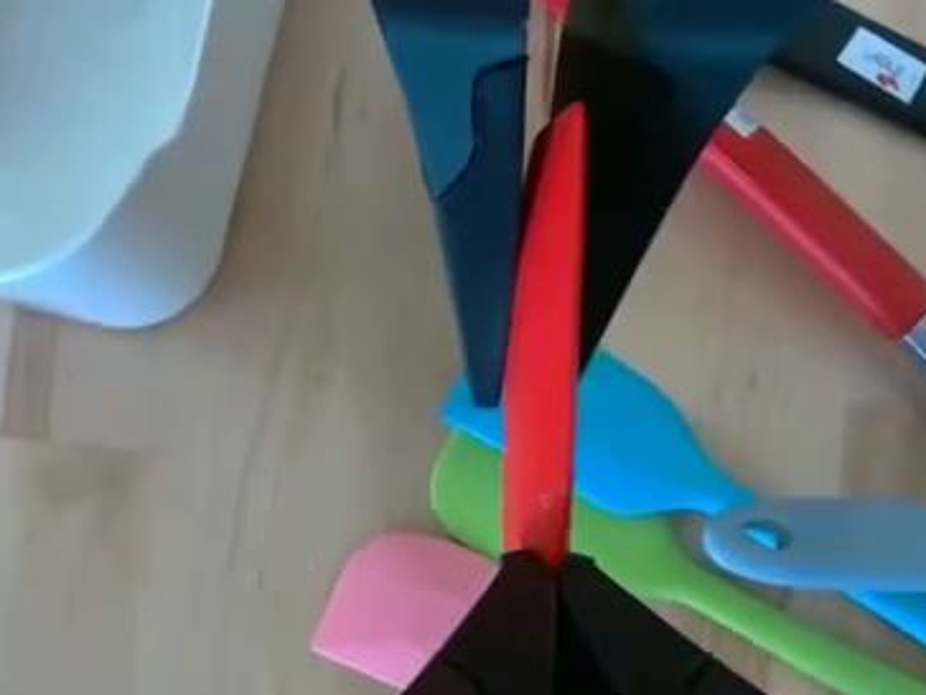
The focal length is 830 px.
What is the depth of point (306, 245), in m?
0.213
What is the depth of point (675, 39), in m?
0.094
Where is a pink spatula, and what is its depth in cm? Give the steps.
Position in the image: (413, 579)
Endpoints: (366, 675), (434, 538)
Span in the image = √((434 - 366)² + (675 - 538)²) = 153 px
Physical span ≈ 3.8 cm
Distance = focal length × physical span / span in the image = 830 × 3.8 / 153 = 20.6 cm
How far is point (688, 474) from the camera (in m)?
0.209
